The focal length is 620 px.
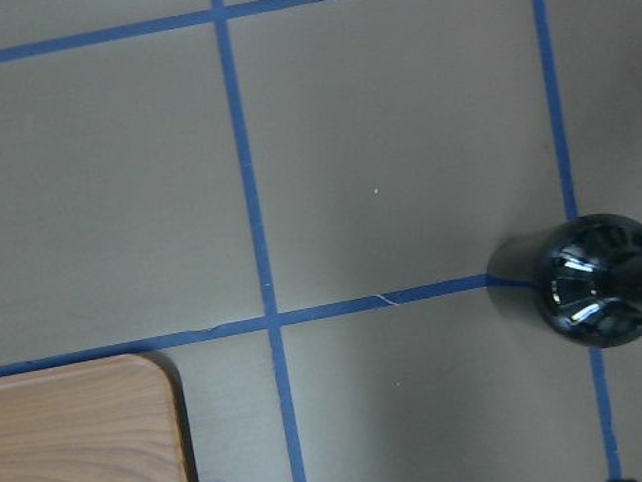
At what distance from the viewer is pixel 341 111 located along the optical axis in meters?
0.488

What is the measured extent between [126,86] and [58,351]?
213 millimetres

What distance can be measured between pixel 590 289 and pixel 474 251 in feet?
0.569

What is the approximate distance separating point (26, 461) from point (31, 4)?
35.5 centimetres

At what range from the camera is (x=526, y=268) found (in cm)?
36.3

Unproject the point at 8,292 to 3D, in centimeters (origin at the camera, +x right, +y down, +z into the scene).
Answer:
(-24.3, 4.1, 49.9)

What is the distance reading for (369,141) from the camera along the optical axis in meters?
0.486

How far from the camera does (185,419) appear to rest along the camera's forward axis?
1.588 feet

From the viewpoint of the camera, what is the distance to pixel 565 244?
322mm

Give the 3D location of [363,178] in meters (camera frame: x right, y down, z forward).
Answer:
(0.033, -0.048, 0.485)

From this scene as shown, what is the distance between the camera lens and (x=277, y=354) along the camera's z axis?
483mm

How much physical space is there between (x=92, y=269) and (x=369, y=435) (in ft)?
0.825

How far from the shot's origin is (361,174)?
485 millimetres

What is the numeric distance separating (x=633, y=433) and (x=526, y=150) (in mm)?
236

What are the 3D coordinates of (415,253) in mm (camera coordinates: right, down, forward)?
(73, 10, 480)

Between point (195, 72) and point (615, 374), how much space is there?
1.320 feet

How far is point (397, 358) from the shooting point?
0.477m

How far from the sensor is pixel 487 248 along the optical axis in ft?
1.568

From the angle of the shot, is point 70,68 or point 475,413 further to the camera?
point 70,68
